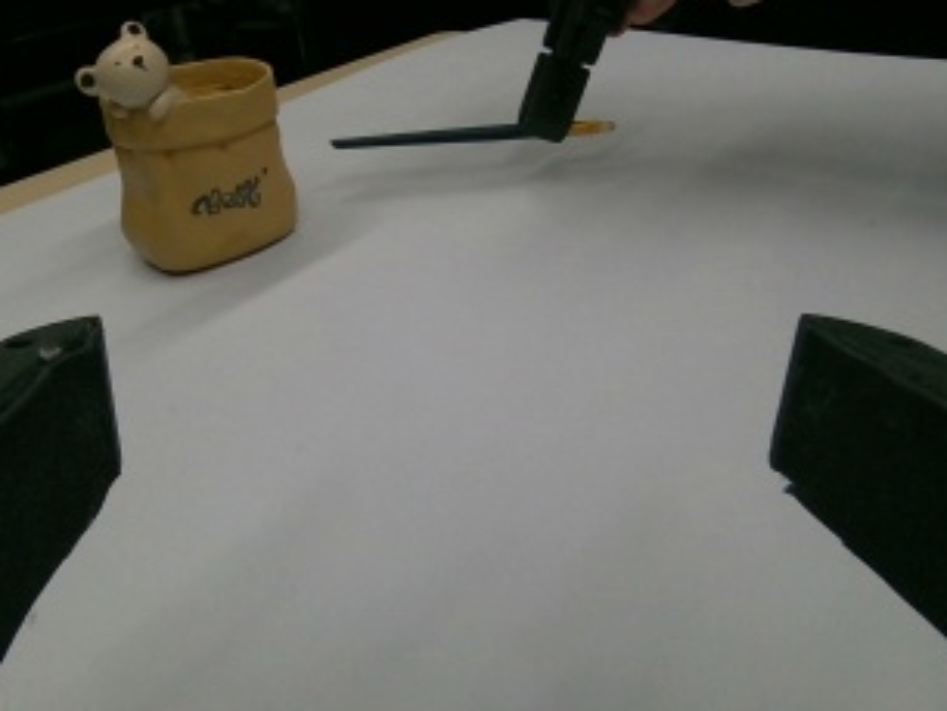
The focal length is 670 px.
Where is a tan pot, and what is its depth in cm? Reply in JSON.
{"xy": [203, 166], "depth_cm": 28.8}
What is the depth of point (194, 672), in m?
0.16
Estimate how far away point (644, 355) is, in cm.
24.4
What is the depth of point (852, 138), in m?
0.39
